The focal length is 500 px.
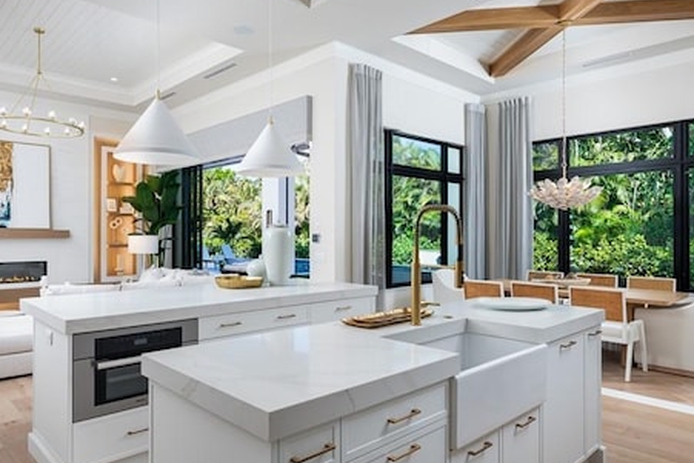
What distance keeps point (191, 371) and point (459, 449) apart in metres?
0.92

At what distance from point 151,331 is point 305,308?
42.1 inches

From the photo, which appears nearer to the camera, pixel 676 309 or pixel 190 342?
pixel 190 342

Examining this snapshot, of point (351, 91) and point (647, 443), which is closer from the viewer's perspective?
point (647, 443)

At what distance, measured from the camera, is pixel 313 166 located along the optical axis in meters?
5.09

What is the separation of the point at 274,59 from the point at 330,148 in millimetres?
1225

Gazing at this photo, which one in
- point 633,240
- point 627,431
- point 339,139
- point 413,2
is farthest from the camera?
point 633,240

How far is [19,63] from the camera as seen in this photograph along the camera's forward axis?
239 inches

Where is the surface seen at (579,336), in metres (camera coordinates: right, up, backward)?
(1.08, -0.49, -2.42)

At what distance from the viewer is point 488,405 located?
5.72 feet

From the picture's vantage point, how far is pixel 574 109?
6430 mm

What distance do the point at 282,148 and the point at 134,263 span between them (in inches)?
231

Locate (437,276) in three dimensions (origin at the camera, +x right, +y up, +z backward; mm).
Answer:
(956, -479, -5419)

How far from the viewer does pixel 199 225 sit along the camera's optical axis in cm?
743

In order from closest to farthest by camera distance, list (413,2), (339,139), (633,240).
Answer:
1. (413,2)
2. (339,139)
3. (633,240)

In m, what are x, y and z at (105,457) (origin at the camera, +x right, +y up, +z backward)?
(-1.19, -1.11, -2.34)

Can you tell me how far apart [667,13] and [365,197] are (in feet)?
10.8

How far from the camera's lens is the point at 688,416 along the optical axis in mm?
3471

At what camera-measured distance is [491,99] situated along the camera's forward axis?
7.10 meters

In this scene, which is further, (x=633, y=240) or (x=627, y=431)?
(x=633, y=240)

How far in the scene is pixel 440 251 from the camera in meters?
6.73

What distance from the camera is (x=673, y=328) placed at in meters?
4.41

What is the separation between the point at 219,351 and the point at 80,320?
38.6 inches
